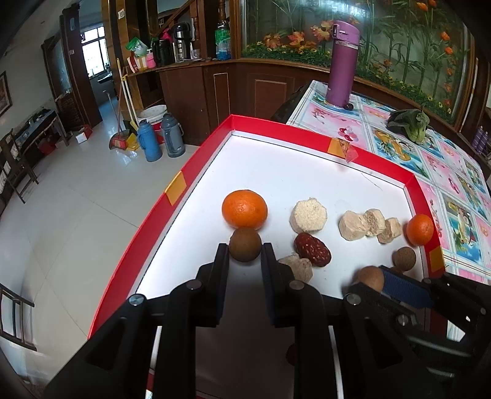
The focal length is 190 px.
The real-world width of the round brown fruit at <244, 247> is close to 2.0 centimetres.
